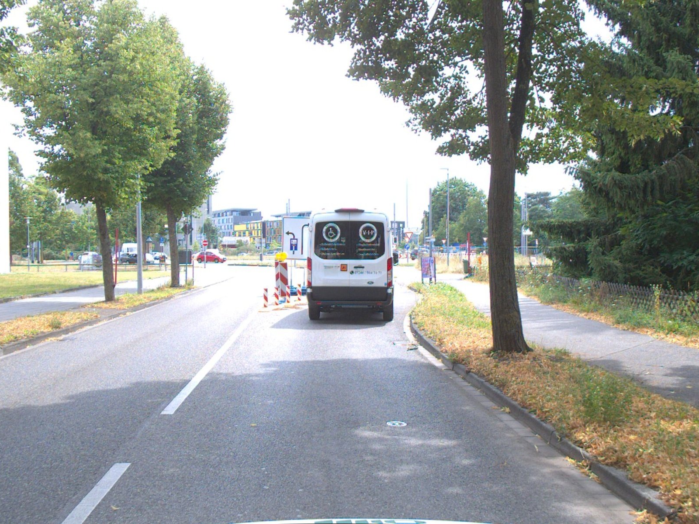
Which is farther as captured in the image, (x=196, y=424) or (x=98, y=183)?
(x=98, y=183)

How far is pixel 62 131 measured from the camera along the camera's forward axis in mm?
18711

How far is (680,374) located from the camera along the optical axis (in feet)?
27.2

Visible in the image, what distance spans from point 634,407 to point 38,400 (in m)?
5.87

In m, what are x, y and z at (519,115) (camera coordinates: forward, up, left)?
(9.81, 1.93, -2.35)

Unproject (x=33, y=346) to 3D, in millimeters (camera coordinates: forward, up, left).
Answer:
(12341, -1414, 5583)

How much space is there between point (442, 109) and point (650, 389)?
17.7 feet

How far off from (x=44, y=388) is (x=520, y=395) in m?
5.33

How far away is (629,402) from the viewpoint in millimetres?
5809

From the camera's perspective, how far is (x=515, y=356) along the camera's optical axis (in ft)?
30.0

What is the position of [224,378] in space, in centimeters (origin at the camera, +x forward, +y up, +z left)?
(861, -137, 153)

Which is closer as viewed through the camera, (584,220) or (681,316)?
(681,316)

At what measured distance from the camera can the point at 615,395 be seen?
19.3 ft

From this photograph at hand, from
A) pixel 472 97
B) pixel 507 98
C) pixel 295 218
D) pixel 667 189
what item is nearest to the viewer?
pixel 507 98

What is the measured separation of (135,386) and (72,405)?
1040 millimetres

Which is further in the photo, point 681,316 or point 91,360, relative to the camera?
point 681,316

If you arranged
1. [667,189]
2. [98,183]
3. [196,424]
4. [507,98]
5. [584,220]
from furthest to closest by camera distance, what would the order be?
1. [584,220]
2. [667,189]
3. [98,183]
4. [507,98]
5. [196,424]

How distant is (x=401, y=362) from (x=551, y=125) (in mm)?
4402

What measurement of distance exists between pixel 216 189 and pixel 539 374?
2482 centimetres

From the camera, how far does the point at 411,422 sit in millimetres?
6618

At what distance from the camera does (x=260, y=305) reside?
831 inches

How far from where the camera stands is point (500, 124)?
9.33 m

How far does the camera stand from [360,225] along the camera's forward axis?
1532 cm
